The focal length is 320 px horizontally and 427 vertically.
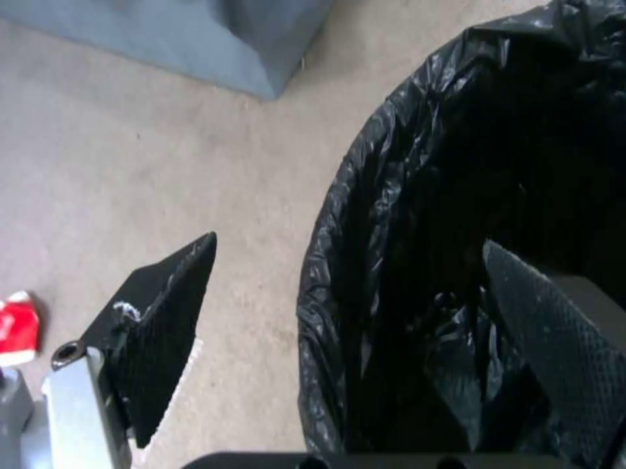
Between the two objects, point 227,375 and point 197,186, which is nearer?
point 227,375

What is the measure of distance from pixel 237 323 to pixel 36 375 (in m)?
0.358

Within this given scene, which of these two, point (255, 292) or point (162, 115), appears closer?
point (255, 292)

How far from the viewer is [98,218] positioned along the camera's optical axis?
61.4cm

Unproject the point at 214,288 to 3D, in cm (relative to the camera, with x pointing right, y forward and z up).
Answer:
(-14.7, 48.2, -5.6)

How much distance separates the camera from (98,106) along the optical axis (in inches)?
29.94

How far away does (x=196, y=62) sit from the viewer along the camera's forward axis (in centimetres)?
62.5

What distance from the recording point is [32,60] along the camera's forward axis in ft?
3.158

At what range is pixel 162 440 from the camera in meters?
0.418

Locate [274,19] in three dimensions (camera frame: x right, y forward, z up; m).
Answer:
(-0.053, 0.447, 0.230)

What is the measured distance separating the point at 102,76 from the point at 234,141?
48.2cm

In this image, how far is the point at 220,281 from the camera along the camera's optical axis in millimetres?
483

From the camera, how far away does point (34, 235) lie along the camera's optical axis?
65.1 cm

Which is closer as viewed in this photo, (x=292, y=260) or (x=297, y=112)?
(x=292, y=260)

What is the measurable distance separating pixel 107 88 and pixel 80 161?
0.547ft

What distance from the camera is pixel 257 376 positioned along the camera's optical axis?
0.414 metres

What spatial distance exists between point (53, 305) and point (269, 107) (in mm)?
466

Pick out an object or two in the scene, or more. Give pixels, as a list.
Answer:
- black bag (418, 214)
